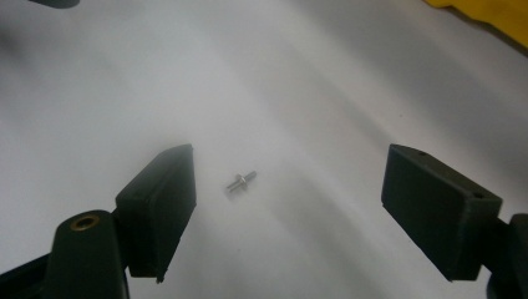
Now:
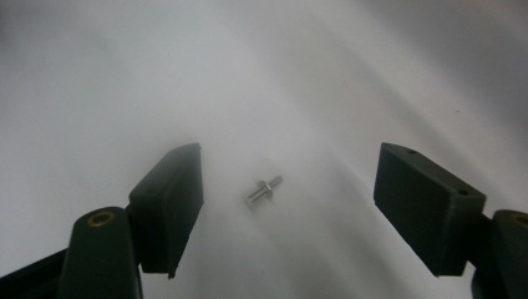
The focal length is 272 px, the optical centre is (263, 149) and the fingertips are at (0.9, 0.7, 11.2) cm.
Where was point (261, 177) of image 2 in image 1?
[238, 172]
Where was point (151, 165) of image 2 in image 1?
[141, 167]
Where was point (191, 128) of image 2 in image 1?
[181, 132]
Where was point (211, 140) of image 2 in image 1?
[198, 141]
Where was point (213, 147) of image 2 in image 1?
[199, 147]
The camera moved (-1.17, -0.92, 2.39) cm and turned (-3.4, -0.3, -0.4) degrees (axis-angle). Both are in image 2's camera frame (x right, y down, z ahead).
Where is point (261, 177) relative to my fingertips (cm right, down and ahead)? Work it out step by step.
In image 1: (238, 172)
Lens distortion: small
Corrected for the turn = (238, 172) rotated by (3.4, 0.3, 0.4) degrees = (239, 156)
Disparity in x = 239 - 261 = -22 px
Pixels from centre = 239 - 263 = -24 px
Depth = (focal length * move right - pixels from centre * move ahead) / disparity = (272 * (-1.17) - (-24) * 2.39) / (-22) = (-318.24 - (-57.36)) / (-22) = -260.88 / (-22) = 11.9 cm
Right of the camera = (x - centre x) * depth / focal length = (261 - 263) * 11.9 / 272 = -0.1 cm
Down from the camera = (y - centre y) * depth / focal length = (177 - 149) * 11.9 / 272 = 1.2 cm
Offset = (right, down, depth) - fingertips = (-0.1, 1.2, 11.9) - (0.9, 0.7, 11.2) = (-1.0, 0.5, 0.7) cm
Between the fingers? yes
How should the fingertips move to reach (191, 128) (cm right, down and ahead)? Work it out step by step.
In image 1: (181, 132)
Lens distortion: small
Corrected for the turn = (181, 132) rotated by (3.4, 0.3, 0.4) degrees = (182, 115)
Disparity in y = 115 - 128 = -13 px
Pixels from centre = 115 - 149 = -34 px
Depth = (focal length * move down - pixels from centre * move ahead) / disparity = (272 * (-0.92) - (-34) * 2.39) / (-13) = (-250.24 - (-81.26)) / (-13) = -168.98 / (-13) = 13.0 cm
Right of the camera = (x - centre x) * depth / focal length = (191 - 263) * 13.0 / 272 = -3.4 cm
Down from the camera = (y - centre y) * depth / focal length = (128 - 149) * 13.0 / 272 = -1.0 cm
Offset = (right, down, depth) - fingertips = (-3.4, -1.0, 13.0) - (0.9, 0.7, 11.2) = (-4.3, -1.7, 1.8) cm
Between the fingers? no
